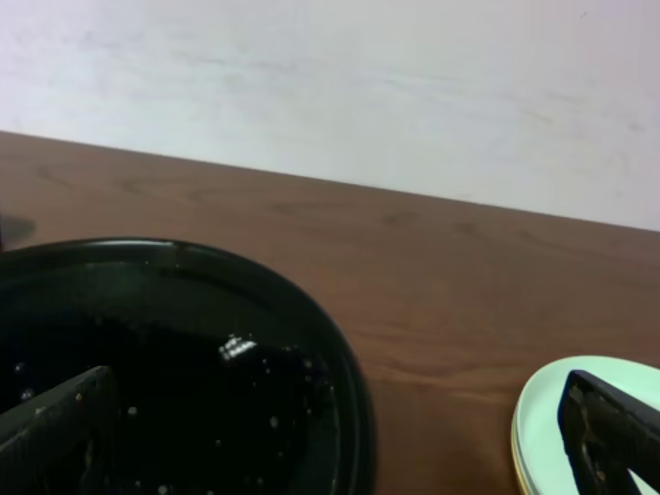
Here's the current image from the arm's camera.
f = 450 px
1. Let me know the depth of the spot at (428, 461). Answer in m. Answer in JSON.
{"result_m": 0.269}
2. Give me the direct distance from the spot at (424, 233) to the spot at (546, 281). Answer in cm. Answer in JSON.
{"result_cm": 13.9}
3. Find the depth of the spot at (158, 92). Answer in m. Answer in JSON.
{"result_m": 0.593}
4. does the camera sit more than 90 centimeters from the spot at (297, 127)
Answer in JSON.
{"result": false}
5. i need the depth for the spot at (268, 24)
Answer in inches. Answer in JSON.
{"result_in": 20.9}
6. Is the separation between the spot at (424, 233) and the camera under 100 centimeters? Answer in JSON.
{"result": true}
